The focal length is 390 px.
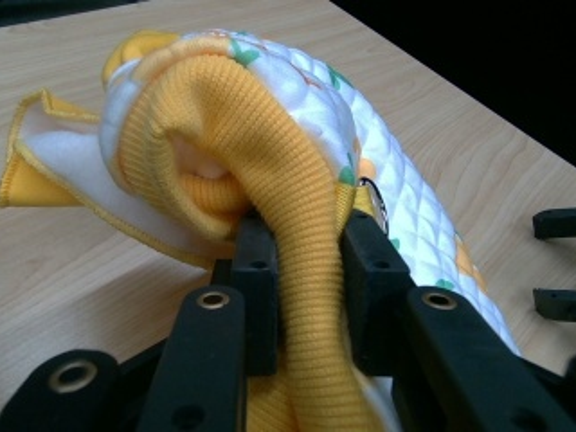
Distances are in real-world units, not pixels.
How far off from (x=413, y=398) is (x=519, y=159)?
14.72 inches

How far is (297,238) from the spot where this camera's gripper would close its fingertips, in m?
0.03

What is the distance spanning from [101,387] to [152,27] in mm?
394

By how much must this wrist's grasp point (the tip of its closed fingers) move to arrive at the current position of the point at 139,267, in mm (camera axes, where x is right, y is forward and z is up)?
(-89, 109, -22)

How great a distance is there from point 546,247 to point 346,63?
0.817 feet

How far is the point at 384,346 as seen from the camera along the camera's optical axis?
0.256 feet

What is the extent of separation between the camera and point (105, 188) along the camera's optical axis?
10.4 cm

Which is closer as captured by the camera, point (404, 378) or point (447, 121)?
point (404, 378)

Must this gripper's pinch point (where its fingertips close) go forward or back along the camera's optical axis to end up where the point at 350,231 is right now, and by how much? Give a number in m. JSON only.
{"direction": "back", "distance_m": 0.024}

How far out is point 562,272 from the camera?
300 mm

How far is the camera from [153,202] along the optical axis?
0.10 m

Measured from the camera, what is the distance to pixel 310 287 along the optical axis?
3.33 inches

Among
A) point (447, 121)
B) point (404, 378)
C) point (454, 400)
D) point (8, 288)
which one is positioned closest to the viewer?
point (454, 400)

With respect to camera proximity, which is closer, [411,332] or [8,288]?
[411,332]

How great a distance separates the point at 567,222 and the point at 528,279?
5.4 centimetres

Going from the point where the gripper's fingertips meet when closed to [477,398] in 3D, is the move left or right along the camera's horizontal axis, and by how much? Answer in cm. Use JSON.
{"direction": "right", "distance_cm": 2.1}

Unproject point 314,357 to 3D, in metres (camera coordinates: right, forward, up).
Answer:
(0.005, 0.079, -0.029)

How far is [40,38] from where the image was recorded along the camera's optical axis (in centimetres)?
32.3

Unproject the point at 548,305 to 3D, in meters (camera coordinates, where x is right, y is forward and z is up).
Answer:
(0.164, 0.256, -0.056)

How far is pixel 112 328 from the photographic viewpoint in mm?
199

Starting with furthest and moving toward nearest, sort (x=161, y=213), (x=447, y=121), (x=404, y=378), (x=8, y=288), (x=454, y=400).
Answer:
1. (x=447, y=121)
2. (x=8, y=288)
3. (x=161, y=213)
4. (x=404, y=378)
5. (x=454, y=400)

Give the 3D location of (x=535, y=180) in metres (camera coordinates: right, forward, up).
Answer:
(0.222, 0.362, 0.032)

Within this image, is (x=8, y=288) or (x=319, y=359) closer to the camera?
(x=319, y=359)

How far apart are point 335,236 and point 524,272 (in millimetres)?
260

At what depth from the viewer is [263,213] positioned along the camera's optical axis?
0.09m

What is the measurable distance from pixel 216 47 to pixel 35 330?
179 mm

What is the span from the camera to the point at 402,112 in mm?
380
